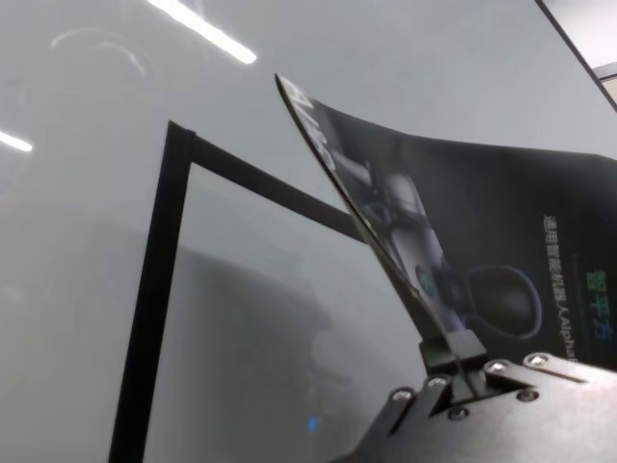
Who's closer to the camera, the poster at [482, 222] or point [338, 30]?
the poster at [482, 222]
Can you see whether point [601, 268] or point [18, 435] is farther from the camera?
point [601, 268]
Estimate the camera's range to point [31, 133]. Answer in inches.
9.4 inches
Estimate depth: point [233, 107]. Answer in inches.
12.8 inches
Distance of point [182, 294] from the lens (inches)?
10.9 inches
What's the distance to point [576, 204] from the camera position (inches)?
10.9 inches
